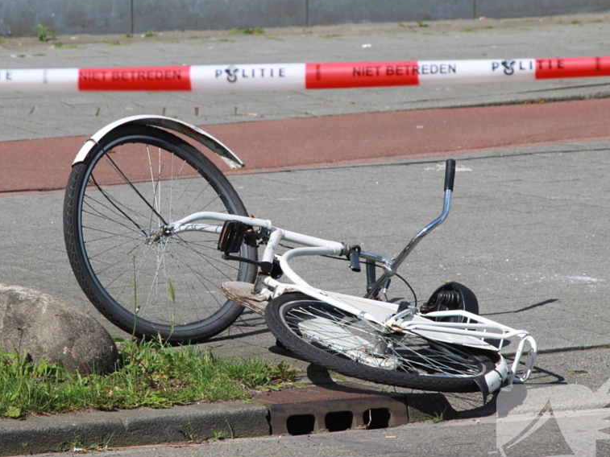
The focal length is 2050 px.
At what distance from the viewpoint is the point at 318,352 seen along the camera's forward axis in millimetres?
7988

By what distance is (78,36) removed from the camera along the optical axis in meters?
35.6

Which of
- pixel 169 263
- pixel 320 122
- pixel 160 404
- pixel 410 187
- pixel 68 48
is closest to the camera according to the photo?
pixel 160 404

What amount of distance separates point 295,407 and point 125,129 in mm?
1926

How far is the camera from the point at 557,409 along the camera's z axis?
847cm

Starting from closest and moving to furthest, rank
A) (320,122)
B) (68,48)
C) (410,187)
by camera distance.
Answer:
(410,187)
(320,122)
(68,48)

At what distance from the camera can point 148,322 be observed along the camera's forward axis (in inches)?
366

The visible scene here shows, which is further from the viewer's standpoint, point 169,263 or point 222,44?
point 222,44

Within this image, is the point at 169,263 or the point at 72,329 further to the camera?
the point at 169,263

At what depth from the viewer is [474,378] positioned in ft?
26.6

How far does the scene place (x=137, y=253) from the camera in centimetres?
1033

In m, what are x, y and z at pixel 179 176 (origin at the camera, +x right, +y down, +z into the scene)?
(-0.66, -0.27, 10.69)

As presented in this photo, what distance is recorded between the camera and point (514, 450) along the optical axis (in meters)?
7.64

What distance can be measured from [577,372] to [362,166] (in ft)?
31.5

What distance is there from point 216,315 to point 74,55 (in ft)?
72.9

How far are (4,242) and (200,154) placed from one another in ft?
11.7

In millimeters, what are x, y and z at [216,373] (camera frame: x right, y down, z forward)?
(-370, 607, 8538)

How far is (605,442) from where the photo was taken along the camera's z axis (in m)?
7.79

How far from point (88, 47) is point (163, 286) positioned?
76.7ft

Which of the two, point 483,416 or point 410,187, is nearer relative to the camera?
point 483,416

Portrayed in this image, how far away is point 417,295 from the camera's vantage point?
1097cm

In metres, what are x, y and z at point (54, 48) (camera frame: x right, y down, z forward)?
(-4.07, -2.92, 33.23)

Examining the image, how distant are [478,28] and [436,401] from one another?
28514mm
